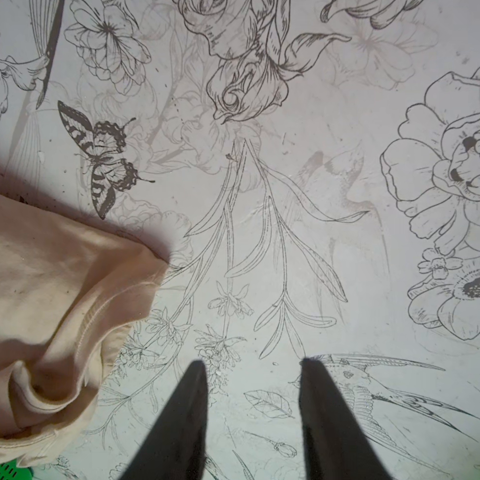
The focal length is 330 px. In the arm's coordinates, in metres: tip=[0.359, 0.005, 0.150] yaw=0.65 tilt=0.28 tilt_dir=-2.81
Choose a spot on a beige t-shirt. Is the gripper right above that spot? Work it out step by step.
Beige t-shirt: at (12, 271)
Where the gripper would land: (314, 194)
Offset right in the image ≈ -0.220 m
Offset up in the image ≈ -0.064 m
Image right, in the arm's axes = (cos(yaw), sin(yaw)) = (cos(0.65), sin(0.65)) = (0.796, 0.605)
Image up, in the arm's axes = (-sin(yaw), cos(yaw)) = (-0.605, 0.796)
Move = offset right × image right + offset up × image up = -0.220 × (0.796, 0.605) + (-0.064) × (-0.605, 0.796) = (-0.136, -0.184) m
Target = tip + move = (0.359, 0.005) + (-0.136, -0.184) = (0.223, -0.179) m
Length of the move = √((-0.136)² + (-0.184)²) = 0.229 m
Lined up (within 0.02 m)? 0.229 ≥ 0.02, so no
